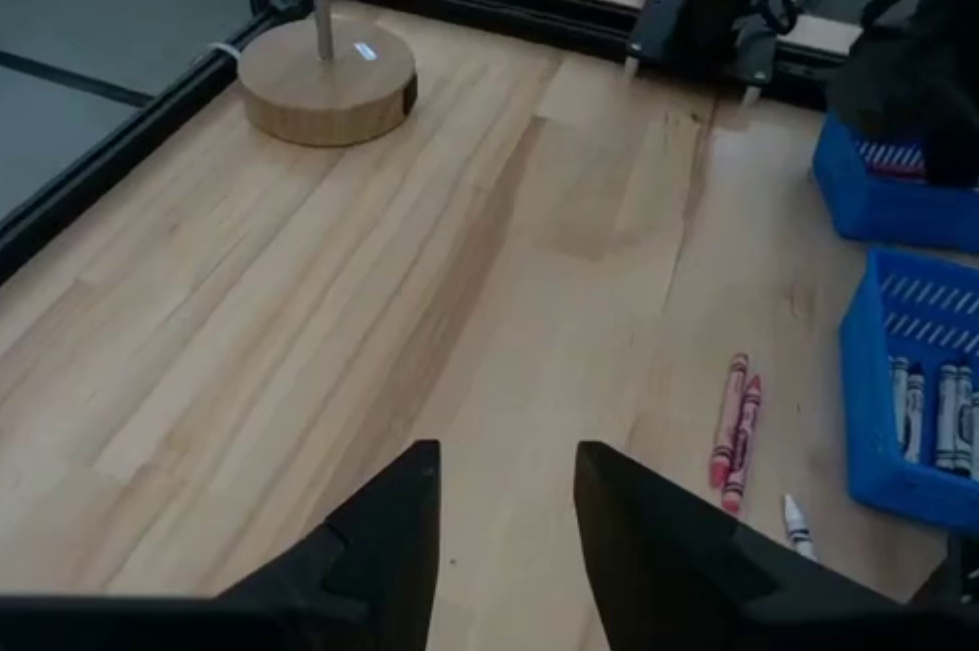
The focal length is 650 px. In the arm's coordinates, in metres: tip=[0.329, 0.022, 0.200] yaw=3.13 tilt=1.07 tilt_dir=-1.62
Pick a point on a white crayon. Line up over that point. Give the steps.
White crayon: pixel (914, 416)
Going straight down, the gripper lands: below the picture
Gap right in the picture ≈ 0.261 m
Gap up in the picture ≈ 0.157 m
Picture right, in the arm's axes = (cos(yaw), sin(yaw)) = (cos(3.13), sin(3.13)) = (-1.000, 0.012)
Picture up, in the arm's axes = (-sin(yaw), cos(yaw)) = (-0.012, -1.000)
Move = gap right · picture right + gap up · picture up = 0.261 · (-1.000, 0.012) + 0.157 · (-0.012, -1.000) = (-0.263, -0.154) m
Target = tip + move = (0.329, 0.022) + (-0.263, -0.154) = (0.066, -0.132) m
Length of the move = √((-0.263)² + (-0.154)²) = 0.305 m
Lined up before moving (within 0.02 m)? 0.305 ≥ 0.02, so no
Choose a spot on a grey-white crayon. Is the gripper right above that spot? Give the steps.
Grey-white crayon: pixel (944, 448)
Going straight down, the gripper lands: below the picture
Gap right in the picture ≈ 0.267 m
Gap up in the picture ≈ 0.136 m
Picture right, in the arm's axes = (cos(yaw), sin(yaw)) = (cos(3.13), sin(3.13)) = (-1.000, 0.012)
Picture up, in the arm's axes = (-sin(yaw), cos(yaw)) = (-0.012, -1.000)
Move = gap right · picture right + gap up · picture up = 0.267 · (-1.000, 0.012) + 0.136 · (-0.012, -1.000) = (-0.269, -0.133) m
Target = tip + move = (0.329, 0.022) + (-0.269, -0.133) = (0.060, -0.111) m
Length of the move = √((-0.269)² + (-0.133)²) = 0.300 m
Lined up (within 0.02 m)? 0.300 ≥ 0.02, so no
